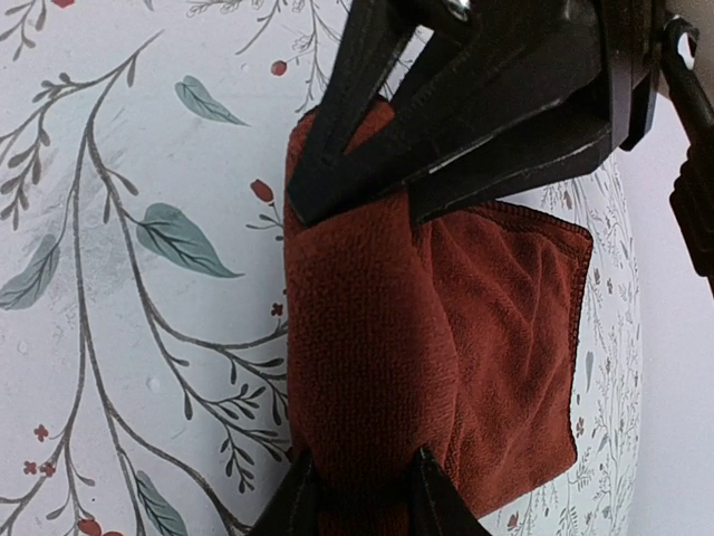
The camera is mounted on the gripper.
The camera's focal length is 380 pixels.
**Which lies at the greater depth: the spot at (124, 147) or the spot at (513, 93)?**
It's the spot at (124, 147).

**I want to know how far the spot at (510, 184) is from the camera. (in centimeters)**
I'd estimate 9.2 cm.

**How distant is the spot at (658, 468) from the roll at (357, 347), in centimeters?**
Around 52.1 cm, point to point.

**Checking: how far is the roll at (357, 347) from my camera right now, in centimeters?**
8.1 cm from the camera.

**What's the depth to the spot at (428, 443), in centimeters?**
It's 8.5 cm away.

